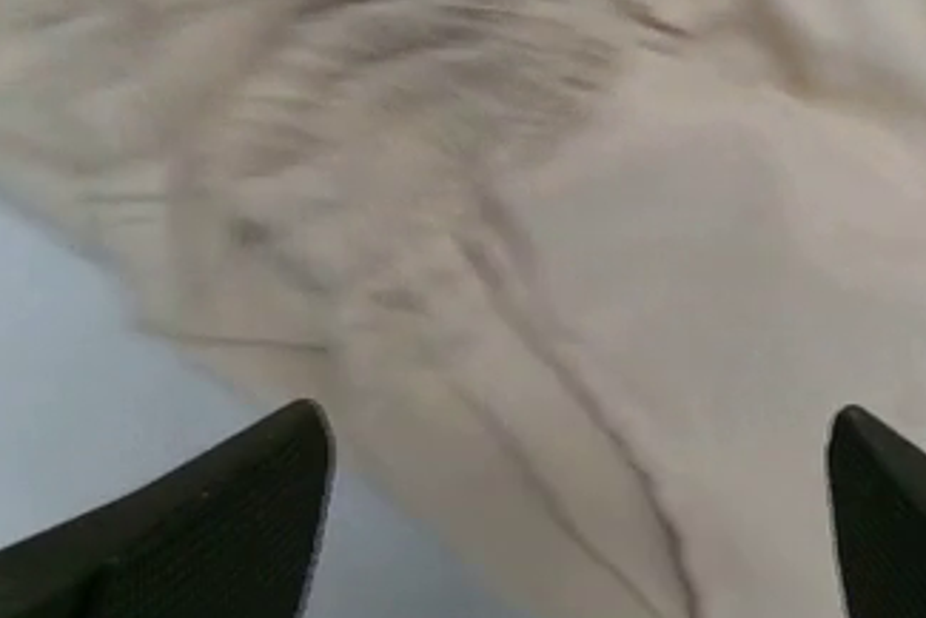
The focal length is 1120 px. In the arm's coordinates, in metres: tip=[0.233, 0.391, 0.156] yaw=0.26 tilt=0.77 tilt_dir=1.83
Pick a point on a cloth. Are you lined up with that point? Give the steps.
Cloth: at (662, 35)
Spot straight below the gripper: (596, 310)
Gap right in the picture ≈ 0.016 m
Gap up in the picture ≈ 0.070 m
Picture right, in the arm's axes = (cos(yaw), sin(yaw)) = (cos(0.26), sin(0.26)) = (0.966, 0.257)
Picture up, in the arm's axes = (-sin(yaw), cos(yaw)) = (-0.257, 0.966)
Move = gap right × picture right + gap up × picture up = 0.016 × (0.966, 0.257) + 0.070 × (-0.257, 0.966) = (-0.003, 0.072) m
New position = tip + move = (0.233, 0.391) + (-0.003, 0.072) = (0.230, 0.463) m
Distance to move = √((-0.003)² + 0.072²) = 0.072 m
Lined up (within 0.02 m)? 0.072 ≥ 0.02, so no
